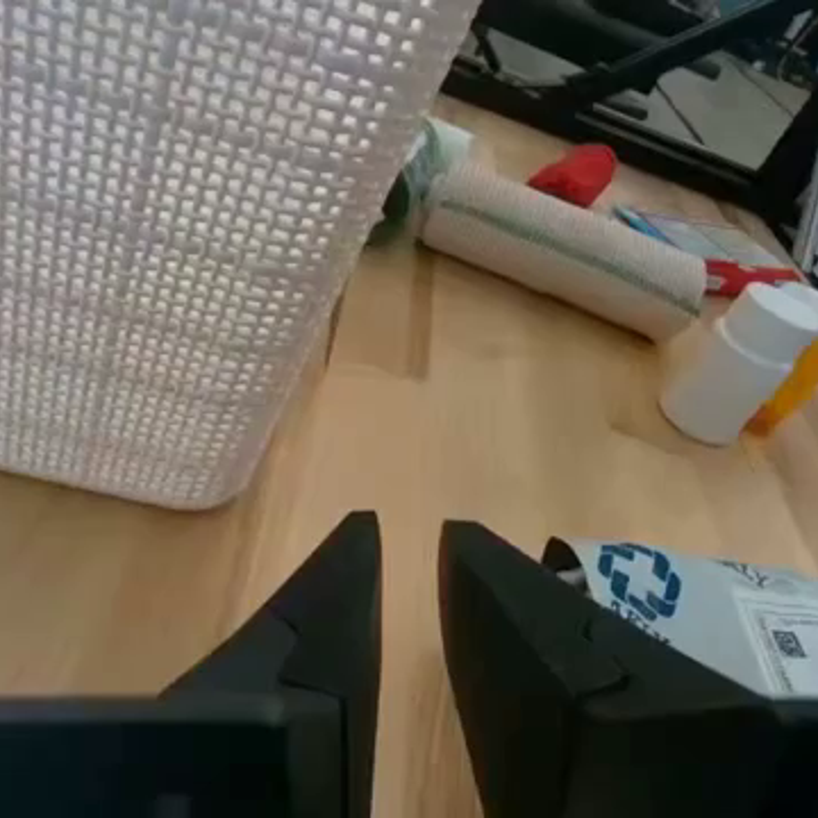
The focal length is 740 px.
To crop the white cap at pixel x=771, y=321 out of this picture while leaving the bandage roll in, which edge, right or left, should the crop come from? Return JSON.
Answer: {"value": "right"}
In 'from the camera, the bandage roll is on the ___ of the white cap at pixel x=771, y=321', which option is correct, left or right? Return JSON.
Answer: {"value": "left"}
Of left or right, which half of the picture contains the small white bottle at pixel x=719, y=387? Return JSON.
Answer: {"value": "right"}
